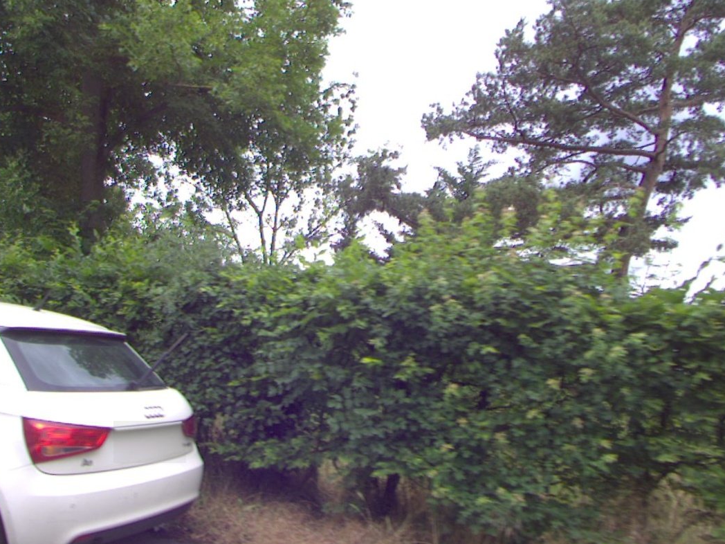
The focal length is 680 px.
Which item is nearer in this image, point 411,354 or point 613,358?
point 613,358

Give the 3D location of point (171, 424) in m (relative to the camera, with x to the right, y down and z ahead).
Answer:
(-1.15, 0.88, 3.96)

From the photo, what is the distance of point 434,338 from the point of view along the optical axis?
415cm

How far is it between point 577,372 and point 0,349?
10.2 feet

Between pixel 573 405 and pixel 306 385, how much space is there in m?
1.67

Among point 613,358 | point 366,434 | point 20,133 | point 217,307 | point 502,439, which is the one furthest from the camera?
point 20,133

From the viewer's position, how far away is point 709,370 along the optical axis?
3.61 metres

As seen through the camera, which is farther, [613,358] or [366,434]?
[366,434]

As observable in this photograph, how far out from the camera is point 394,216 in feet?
45.9

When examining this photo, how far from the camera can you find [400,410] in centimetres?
424

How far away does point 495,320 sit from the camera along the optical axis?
13.5 ft

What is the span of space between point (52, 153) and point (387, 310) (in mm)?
7815

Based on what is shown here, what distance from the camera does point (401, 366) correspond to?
4.22 metres

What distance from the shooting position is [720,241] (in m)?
3.57

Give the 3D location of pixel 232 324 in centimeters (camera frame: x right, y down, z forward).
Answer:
(-96, 38, 496)

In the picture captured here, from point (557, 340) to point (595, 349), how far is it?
22 cm

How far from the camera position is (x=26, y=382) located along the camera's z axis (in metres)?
3.32

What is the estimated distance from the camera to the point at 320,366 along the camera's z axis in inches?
174

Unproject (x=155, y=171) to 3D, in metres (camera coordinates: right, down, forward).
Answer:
(-4.80, -2.23, 15.73)

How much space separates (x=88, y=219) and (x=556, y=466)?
23.7ft

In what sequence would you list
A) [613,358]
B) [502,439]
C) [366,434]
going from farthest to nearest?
[366,434] > [502,439] > [613,358]

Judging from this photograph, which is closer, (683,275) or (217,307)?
(683,275)

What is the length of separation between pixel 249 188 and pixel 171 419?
9.20m
